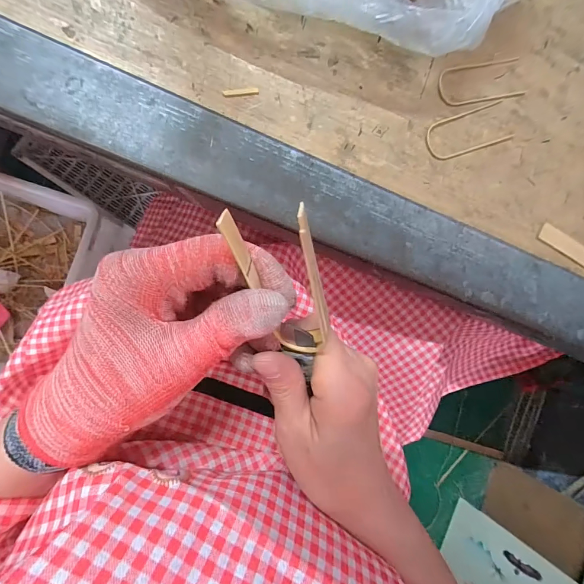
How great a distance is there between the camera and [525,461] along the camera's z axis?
1.01 m

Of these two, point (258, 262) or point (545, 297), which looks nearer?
point (258, 262)

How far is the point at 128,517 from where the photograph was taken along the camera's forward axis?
0.14 metres

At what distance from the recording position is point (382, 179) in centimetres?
26.1

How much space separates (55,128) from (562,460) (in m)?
1.26

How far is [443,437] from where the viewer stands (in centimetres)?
99.8

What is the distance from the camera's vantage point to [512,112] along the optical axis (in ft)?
0.91

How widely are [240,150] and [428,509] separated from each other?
1.14 m

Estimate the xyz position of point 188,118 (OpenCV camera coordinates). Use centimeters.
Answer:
(-7.2, -11.9, 23.5)

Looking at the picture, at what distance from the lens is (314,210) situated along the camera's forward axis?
0.817 ft

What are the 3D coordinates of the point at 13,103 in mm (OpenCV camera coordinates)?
(-179, -121, 219)

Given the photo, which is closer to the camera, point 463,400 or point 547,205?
point 547,205

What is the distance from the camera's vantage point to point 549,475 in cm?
95.8

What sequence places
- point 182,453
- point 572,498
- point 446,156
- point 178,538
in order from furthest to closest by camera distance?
point 572,498 > point 446,156 > point 182,453 > point 178,538

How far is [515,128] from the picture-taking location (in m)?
0.28

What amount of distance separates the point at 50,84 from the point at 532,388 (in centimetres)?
121.1

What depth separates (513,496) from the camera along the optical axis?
3.147ft

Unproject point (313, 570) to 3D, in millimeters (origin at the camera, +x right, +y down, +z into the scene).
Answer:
(10, 130, 159)

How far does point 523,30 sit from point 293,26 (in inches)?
7.42

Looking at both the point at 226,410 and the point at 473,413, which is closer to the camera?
the point at 226,410

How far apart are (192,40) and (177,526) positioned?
11.59 inches

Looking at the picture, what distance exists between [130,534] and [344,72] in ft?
1.01

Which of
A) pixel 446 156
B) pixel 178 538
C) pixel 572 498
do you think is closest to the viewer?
pixel 178 538
